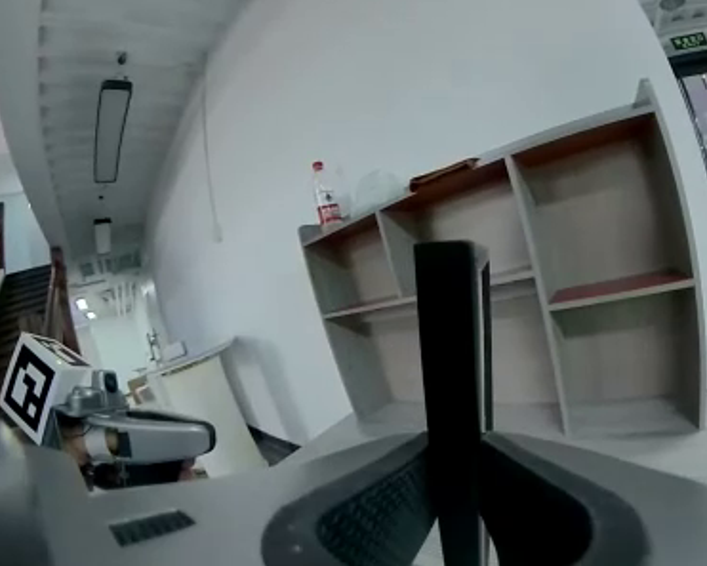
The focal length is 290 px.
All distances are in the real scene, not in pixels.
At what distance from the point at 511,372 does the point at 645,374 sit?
0.32 metres

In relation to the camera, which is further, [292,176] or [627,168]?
[292,176]

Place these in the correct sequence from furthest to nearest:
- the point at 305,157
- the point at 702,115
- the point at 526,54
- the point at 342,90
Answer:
the point at 702,115, the point at 305,157, the point at 342,90, the point at 526,54

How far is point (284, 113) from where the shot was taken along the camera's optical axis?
1119 mm

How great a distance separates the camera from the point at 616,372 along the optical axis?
1.382 feet

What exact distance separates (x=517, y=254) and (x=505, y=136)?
0.27 meters

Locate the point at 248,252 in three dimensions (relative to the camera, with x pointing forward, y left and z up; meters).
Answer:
(1.498, 0.525, 0.150)

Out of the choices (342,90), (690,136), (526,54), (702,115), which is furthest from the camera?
(702,115)

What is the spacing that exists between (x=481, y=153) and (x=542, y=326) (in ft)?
1.41

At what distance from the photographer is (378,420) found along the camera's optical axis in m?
0.83

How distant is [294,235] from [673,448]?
128.1 centimetres

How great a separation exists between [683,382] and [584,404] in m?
0.23

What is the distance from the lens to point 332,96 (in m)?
0.91

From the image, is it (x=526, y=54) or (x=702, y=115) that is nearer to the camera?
(x=526, y=54)

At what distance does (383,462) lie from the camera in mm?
83

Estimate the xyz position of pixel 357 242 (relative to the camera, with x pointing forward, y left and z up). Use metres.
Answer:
(0.905, -0.009, 0.123)

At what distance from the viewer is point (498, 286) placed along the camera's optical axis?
60.0 centimetres

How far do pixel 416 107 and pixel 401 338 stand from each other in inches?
25.71

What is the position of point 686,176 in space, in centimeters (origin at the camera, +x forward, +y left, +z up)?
(27.7, -58.0, 21.8)

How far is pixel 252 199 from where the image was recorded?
1.39 metres

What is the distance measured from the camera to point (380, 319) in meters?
0.91

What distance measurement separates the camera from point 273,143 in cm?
120.1
